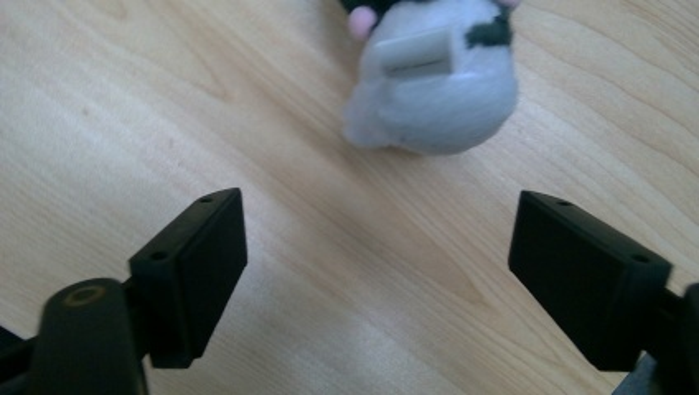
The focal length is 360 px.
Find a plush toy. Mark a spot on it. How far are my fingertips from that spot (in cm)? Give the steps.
Where the fingertips would meet: pixel (377, 218), depth ≈ 11.2 cm
Plush toy: pixel (432, 78), depth ≈ 9.8 cm
Forward = object depth - fingertip depth = 9.8 - 11.2 = -1.4 cm
Right of the fingertips ≈ 1.4 cm
Down from the fingertips ≈ -3.9 cm
Distance = √(forward² + right² + down²) = √((-1.4)² + 1.4² + (-3.9)²) = 4.4 cm
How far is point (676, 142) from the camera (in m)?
0.163
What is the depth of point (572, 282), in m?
0.076
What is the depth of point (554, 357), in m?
0.172
